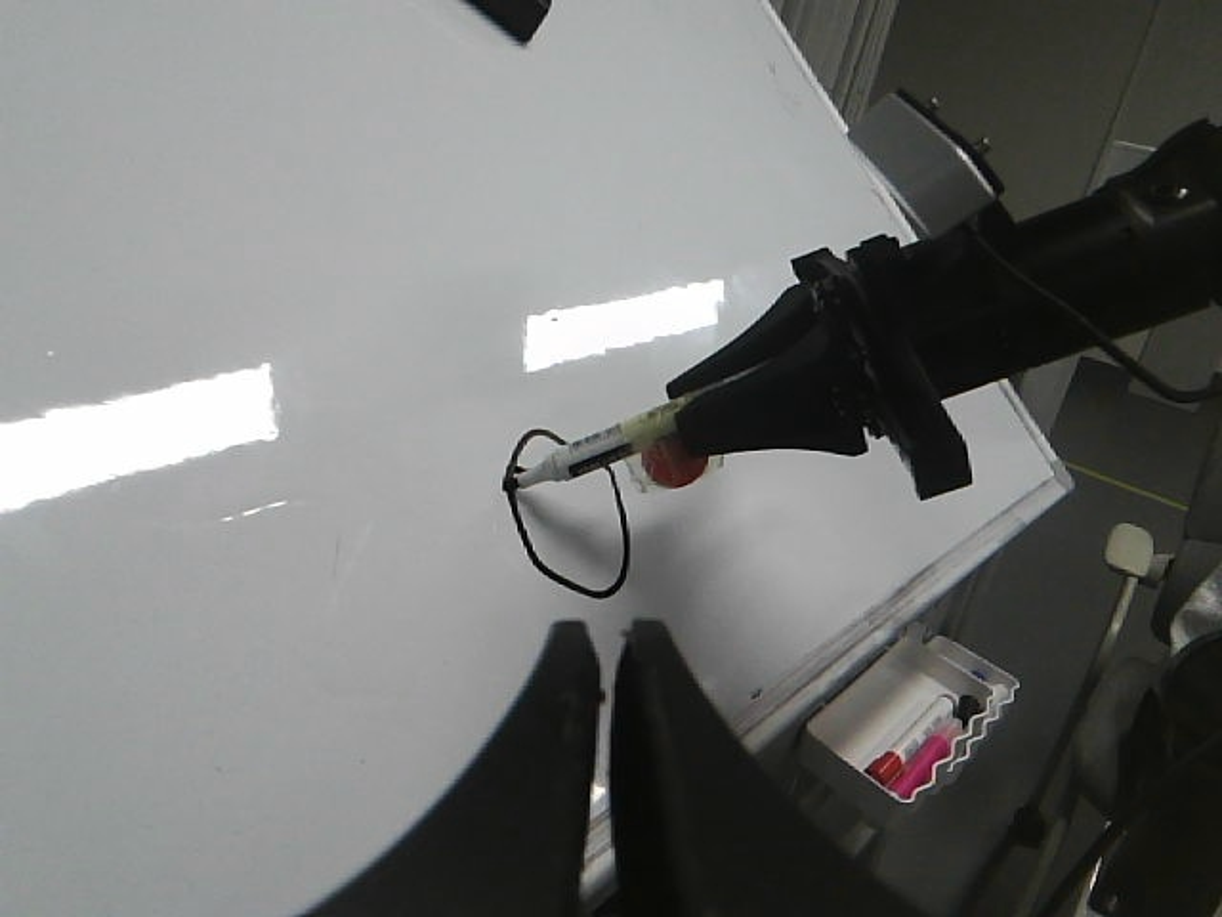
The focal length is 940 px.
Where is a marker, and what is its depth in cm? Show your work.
Location: (634, 434)
Edge pixels: (516, 484), (675, 418)
Size in the image = sqrt((675 - 516)**2 + (484 - 418)**2) = 172 px
True size ~ 7.4 cm
Distance from the camera = focal length * true size / size in the image = 940 * 7.4 / 172 = 40.4 cm
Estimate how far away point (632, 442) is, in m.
0.372
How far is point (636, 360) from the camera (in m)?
0.500
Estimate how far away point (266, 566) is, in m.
0.304
